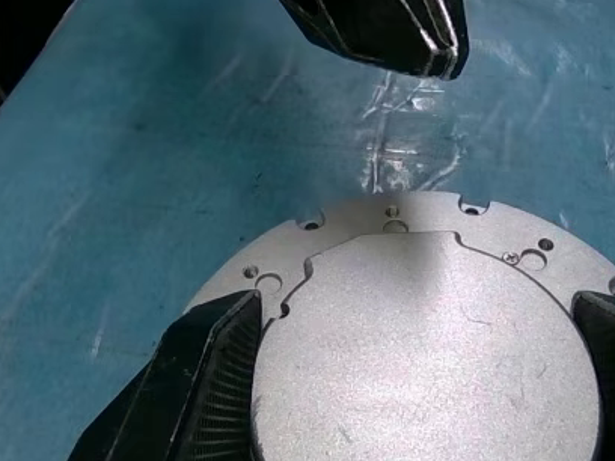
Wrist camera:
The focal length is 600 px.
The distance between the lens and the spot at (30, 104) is 21.6 cm.
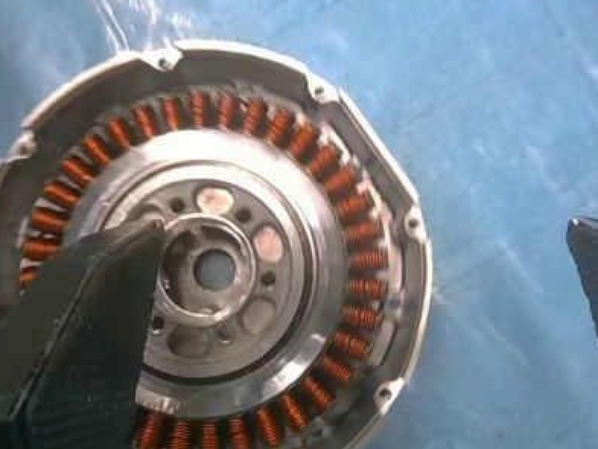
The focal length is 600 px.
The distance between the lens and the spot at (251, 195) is 12.7 cm.
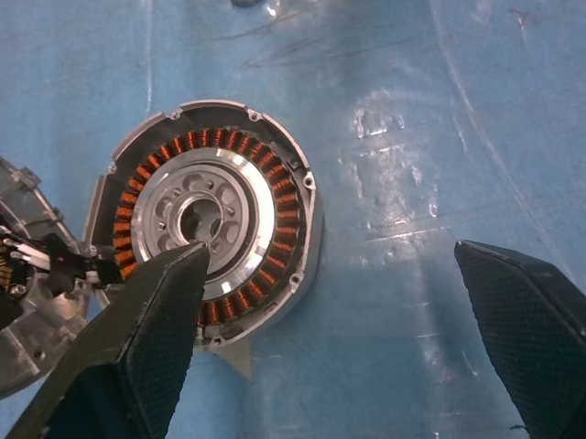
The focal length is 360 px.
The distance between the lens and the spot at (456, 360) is 13.9 cm.
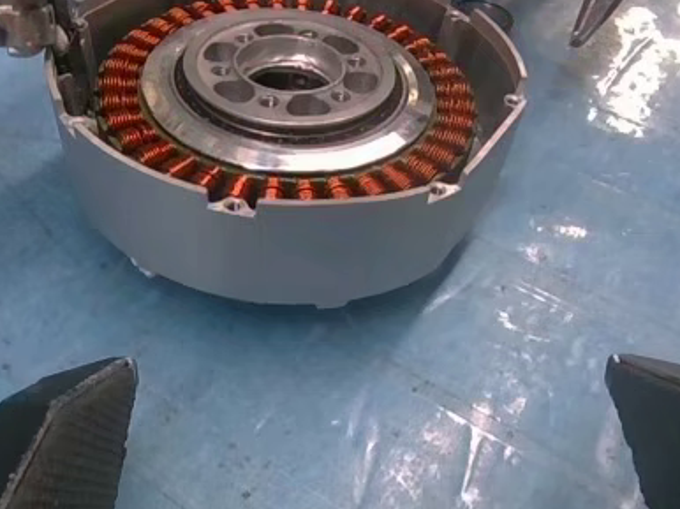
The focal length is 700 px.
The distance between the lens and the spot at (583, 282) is 15.5 cm.
